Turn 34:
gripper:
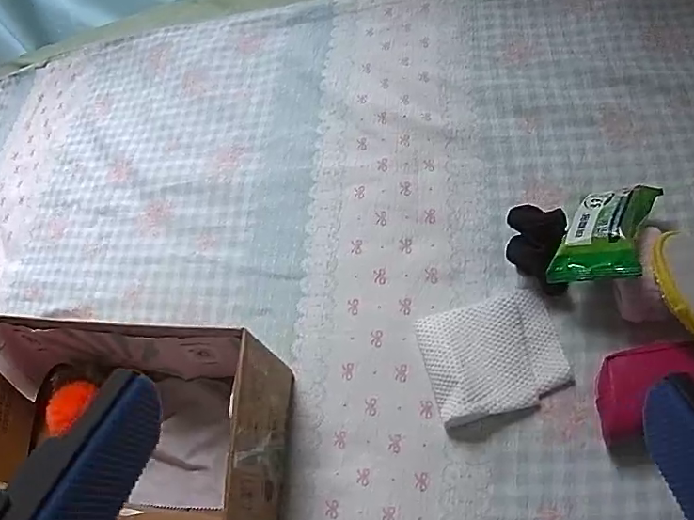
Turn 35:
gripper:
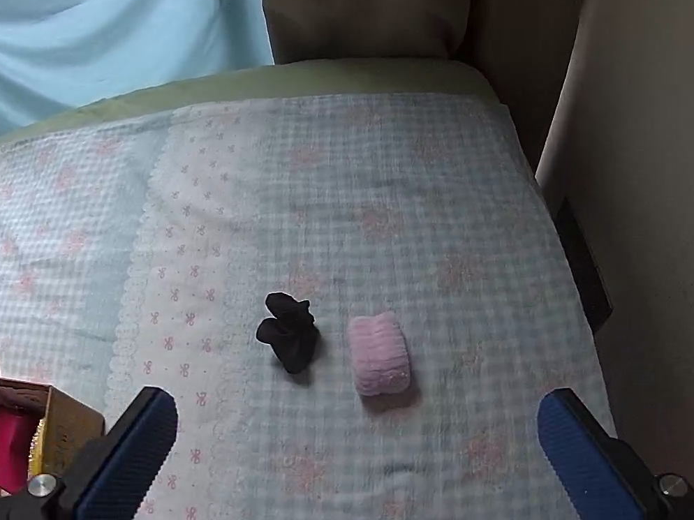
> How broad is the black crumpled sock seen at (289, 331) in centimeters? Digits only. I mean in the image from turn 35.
6.1
